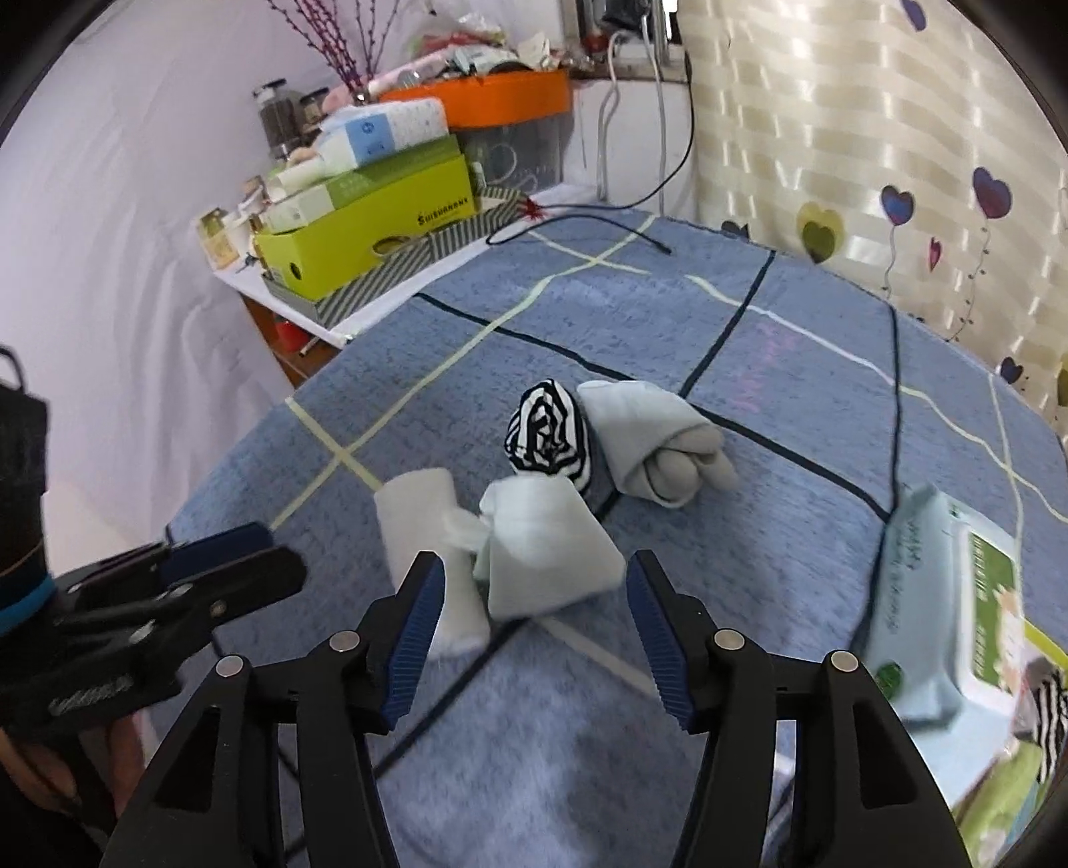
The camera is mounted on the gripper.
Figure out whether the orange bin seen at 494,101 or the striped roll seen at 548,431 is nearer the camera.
the striped roll

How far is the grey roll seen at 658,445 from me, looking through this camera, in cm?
19.4 centimetres

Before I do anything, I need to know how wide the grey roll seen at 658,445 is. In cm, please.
5.7 centimetres

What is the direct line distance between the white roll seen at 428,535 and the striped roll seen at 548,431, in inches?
3.3 inches

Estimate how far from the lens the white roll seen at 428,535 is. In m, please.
0.200 metres

